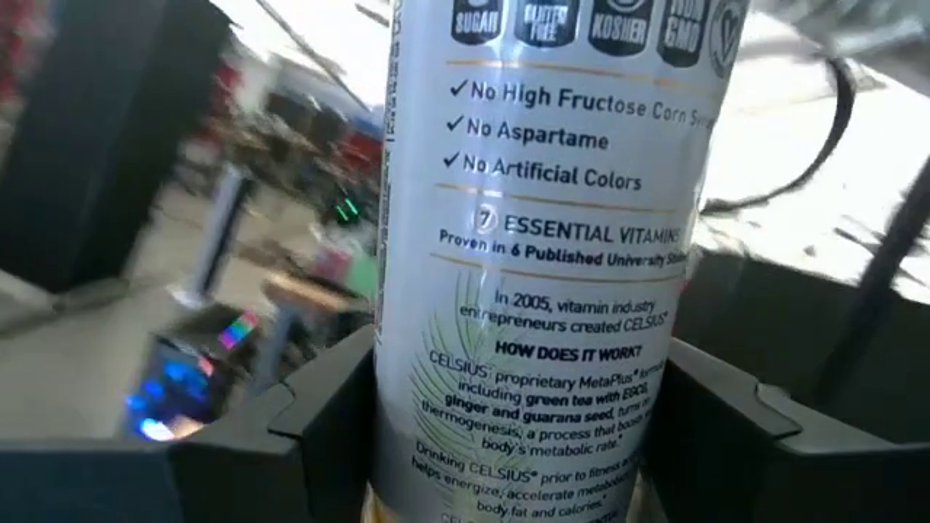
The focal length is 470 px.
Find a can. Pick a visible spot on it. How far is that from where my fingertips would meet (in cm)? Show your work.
Where the fingertips would meet: at (511, 347), depth ≈ 11.0 cm
Can: at (545, 247), depth ≈ 6.3 cm
Ahead = object depth - fingertip depth = 6.3 - 11.0 = -4.7 cm
Right of the fingertips ≈ 0.0 cm
Down from the fingertips ≈ -2.1 cm
Straight-line distance = sqrt(ahead^2 + right^2 + down^2) = sqrt((-4.7)^2 + 0.0^2 + (-2.1)^2) = 5.1 cm
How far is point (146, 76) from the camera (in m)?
2.174
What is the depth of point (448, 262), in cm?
6.7
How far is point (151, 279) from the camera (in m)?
3.133
